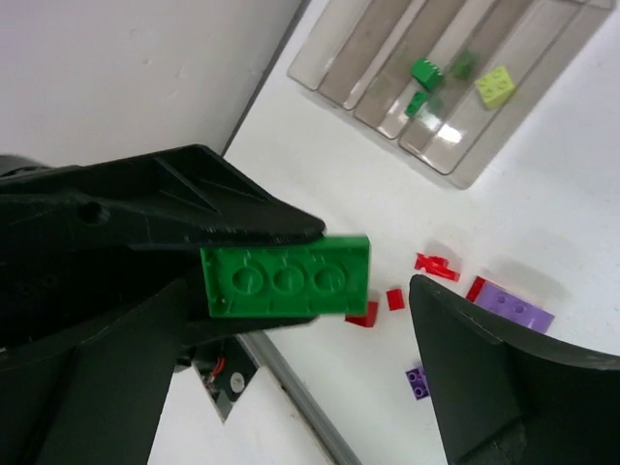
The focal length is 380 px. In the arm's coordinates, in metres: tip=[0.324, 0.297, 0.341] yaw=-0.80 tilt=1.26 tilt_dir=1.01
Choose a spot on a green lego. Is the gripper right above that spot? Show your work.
Green lego: at (320, 278)
Going straight down, the gripper lands at: (298, 284)
Gap right in the picture: about 0.006 m
Gap up in the picture: about 0.002 m
Picture right, in the arm's axes = (cos(yaw), sin(yaw)) = (cos(-0.80), sin(-0.80)) = (0.697, -0.717)
Picture up, in the arm's axes = (-sin(yaw), cos(yaw)) = (0.717, 0.697)
Move = gap right * picture right + gap up * picture up = 0.006 * (0.697, -0.717) + 0.002 * (0.717, 0.697) = (0.006, -0.003) m
New position = tip + move = (0.324, 0.297) + (0.006, -0.003) = (0.330, 0.294) m
Distance to move = sqrt(0.006^2 + (-0.003)^2) = 0.007 m
Lined up (within 0.02 m)? 0.007 < 0.02, so yes
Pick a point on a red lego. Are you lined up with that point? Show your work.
Red lego: at (436, 265)
Going straight down, the gripper lands at: (298, 284)
Gap right in the picture: about -0.043 m (as if seen from straight overhead; perspective puts the point's pixel right of the landing spot)
Gap up in the picture: about 0.065 m
Picture right, in the arm's axes = (cos(yaw), sin(yaw)) = (cos(-0.80), sin(-0.80)) = (0.697, -0.717)
Picture up, in the arm's axes = (-sin(yaw), cos(yaw)) = (0.717, 0.697)
Move = gap right * picture right + gap up * picture up = -0.043 * (0.697, -0.717) + 0.065 * (0.717, 0.697) = (0.017, 0.076) m
New position = tip + move = (0.324, 0.297) + (0.017, 0.076) = (0.341, 0.373) m
Distance to move = sqrt(0.017^2 + 0.076^2) = 0.078 m
Lined up (within 0.02 m)? 0.078 >= 0.02, so no
